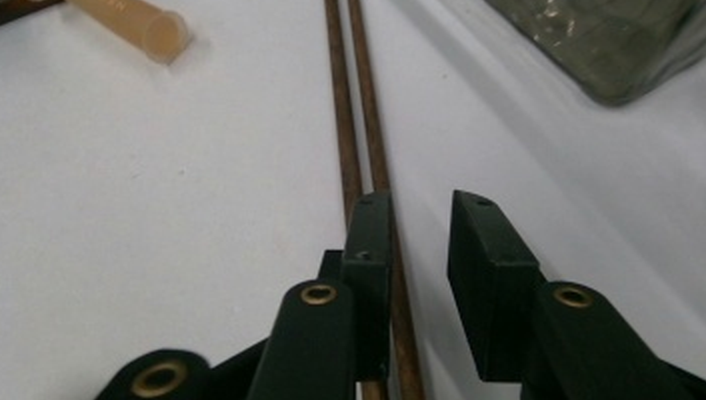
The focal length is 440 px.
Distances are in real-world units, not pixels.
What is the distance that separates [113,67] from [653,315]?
0.215m

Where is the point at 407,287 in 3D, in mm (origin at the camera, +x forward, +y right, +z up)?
(126, 16, -25)

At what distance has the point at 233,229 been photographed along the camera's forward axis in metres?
0.144

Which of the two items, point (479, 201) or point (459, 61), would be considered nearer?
point (479, 201)

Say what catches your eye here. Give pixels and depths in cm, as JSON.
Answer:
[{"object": "chopsticks", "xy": [369, 83], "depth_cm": 15.7}]

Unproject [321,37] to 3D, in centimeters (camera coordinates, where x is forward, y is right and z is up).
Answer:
(17.5, -1.3, 6.6)

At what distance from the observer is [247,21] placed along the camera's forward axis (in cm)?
18.6

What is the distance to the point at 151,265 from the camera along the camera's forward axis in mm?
144

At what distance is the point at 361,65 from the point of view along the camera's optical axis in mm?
162

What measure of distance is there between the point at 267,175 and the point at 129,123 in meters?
0.064

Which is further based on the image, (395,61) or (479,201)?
(395,61)

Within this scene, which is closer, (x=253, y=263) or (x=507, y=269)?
(x=507, y=269)

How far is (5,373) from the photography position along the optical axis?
0.136m

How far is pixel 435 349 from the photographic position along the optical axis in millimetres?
117

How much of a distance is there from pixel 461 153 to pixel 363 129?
3.5 cm

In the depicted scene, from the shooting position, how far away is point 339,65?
0.537ft

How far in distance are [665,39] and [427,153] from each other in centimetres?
7.4

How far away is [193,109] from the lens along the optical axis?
0.170 m
